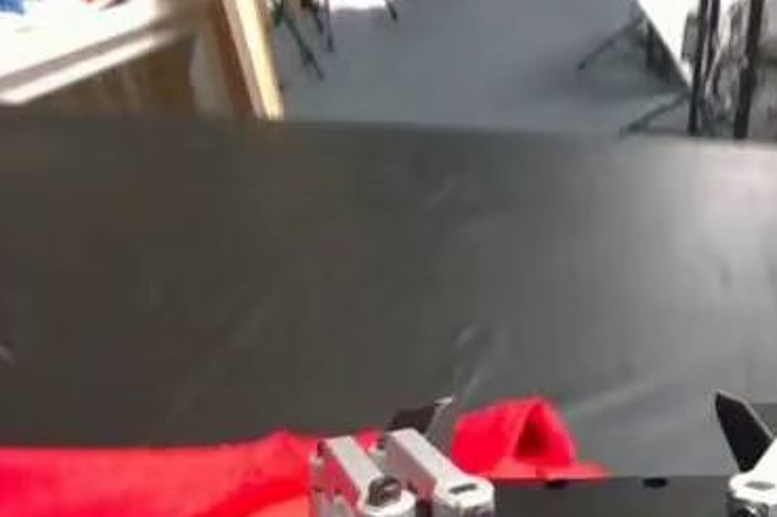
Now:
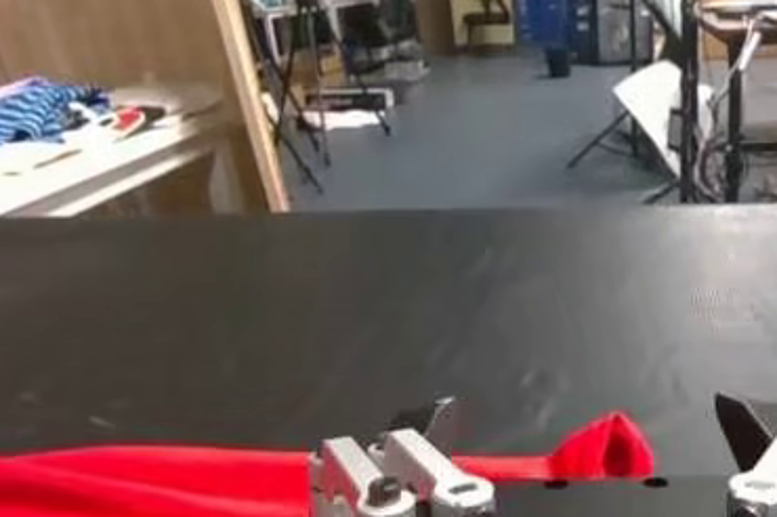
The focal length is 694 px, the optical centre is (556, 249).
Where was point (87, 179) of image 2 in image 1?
[47, 59]
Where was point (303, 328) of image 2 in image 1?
[240, 256]
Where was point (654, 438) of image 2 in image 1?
[581, 420]
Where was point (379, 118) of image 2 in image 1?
[386, 1]
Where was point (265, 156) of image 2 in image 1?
[246, 43]
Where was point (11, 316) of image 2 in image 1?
out of view
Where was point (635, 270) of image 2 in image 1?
[605, 215]
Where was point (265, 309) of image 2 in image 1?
[205, 230]
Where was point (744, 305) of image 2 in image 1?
[715, 268]
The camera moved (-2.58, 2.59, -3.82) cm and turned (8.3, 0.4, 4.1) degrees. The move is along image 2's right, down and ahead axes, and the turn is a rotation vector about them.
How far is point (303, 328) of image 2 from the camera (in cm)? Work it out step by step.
Same point in image 1: (240, 256)
Lens distortion: small
With the camera's turn undone = (240, 256) rotated by (-8.3, -0.4, -4.1) degrees = (234, 381)
Shift in x = 234 - 303 = -69 px
Pixels from centre = 234 - 556 = -322 px
Depth = (focal length * move right - pixels from centre * move ahead) / shift = (694 * (-2.58) - (-322) * (-3.82)) / (-69) = (-1790.52 - 1230.04) / (-69) = -3020.56 / (-69) = 43.8 cm
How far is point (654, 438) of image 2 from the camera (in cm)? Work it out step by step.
Same point in image 1: (581, 420)
Lens distortion: small
With the camera's turn undone = (581, 420) rotated by (-8.3, -0.4, -4.1) degrees = (594, 529)
Shift in y = 529 - 438 = 91 px
Pixels from centre = 529 - 249 = 280 px
Depth = (focal length * move down - pixels from centre * move ahead) / shift = (694 * 2.59 - 280 * (-3.82)) / 91 = (1797.46 - (-1069.6)) / 91 = 2867.06 / 91 = 31.5 cm
